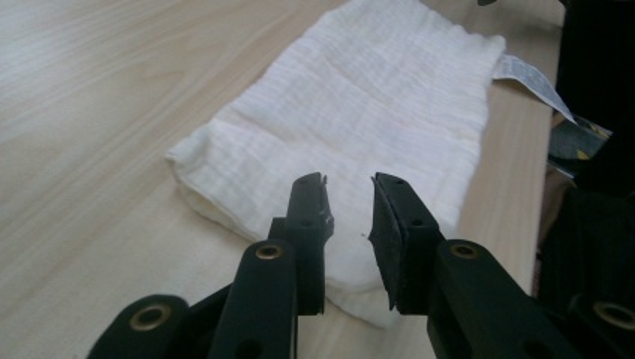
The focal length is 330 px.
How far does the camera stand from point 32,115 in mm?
165

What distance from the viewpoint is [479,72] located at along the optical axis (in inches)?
10.78

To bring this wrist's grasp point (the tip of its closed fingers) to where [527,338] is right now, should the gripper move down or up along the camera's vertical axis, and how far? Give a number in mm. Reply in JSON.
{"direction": "down", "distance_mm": 17}

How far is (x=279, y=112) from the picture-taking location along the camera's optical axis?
0.198m

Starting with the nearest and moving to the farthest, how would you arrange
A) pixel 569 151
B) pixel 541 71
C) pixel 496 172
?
pixel 496 172
pixel 541 71
pixel 569 151

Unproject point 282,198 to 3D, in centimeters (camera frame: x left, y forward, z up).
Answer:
(1.9, 17.1, -1.0)

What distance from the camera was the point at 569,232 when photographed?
0.262 meters

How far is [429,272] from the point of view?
0.077 metres

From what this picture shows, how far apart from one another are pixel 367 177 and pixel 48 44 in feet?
0.677

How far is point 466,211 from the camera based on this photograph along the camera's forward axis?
0.644 ft

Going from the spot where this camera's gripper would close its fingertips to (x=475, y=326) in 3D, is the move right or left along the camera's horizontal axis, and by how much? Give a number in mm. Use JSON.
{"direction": "right", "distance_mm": 16}

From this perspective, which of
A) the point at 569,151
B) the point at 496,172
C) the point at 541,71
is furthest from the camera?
the point at 569,151

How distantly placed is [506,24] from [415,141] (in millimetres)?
236

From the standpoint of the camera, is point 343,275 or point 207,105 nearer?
point 343,275

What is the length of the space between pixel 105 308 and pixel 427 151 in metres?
0.192

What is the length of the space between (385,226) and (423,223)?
0.046 ft

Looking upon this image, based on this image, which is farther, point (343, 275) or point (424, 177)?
point (424, 177)

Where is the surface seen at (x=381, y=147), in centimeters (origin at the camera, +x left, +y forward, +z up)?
(-4.1, 20.8, 2.1)

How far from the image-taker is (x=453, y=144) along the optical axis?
224mm

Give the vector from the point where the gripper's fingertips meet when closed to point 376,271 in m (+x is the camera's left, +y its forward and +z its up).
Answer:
(-0.020, 0.048, -0.038)

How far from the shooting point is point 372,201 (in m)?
0.184

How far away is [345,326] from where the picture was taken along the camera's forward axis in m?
0.146

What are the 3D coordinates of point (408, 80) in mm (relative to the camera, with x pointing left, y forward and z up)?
(-70, 251, 77)

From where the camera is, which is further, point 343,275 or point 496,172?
point 496,172

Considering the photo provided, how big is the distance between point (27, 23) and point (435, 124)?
0.883 ft

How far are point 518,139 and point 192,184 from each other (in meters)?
0.232

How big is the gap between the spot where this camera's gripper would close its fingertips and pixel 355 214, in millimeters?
66
